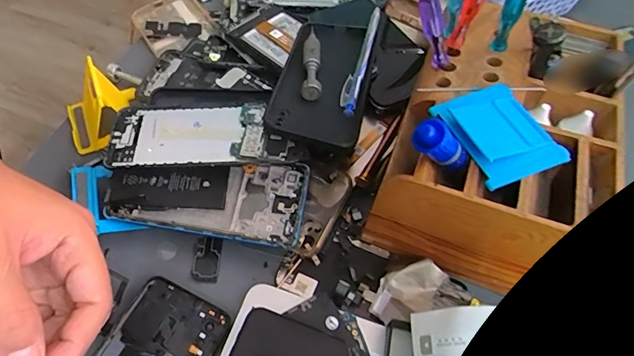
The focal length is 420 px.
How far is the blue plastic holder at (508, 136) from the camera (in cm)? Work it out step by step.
Opposite edges: (429, 109), (570, 159)
Actual span across the line of sight ≈ 9.8 cm
Span in the image = √((570 - 429)² + (159 - 109)²) = 150 px
Depth = focal length · actual span / span in the image = 420 · 9.8 / 150 = 27.4 cm
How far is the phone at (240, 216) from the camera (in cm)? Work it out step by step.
Opposite edges: (99, 206), (304, 206)
Actual span across the line of sight ≈ 17.1 cm
Span in the image = 304 - 99 = 205 px
Depth = focal length · actual span / span in the image = 420 · 17.1 / 205 = 35.0 cm
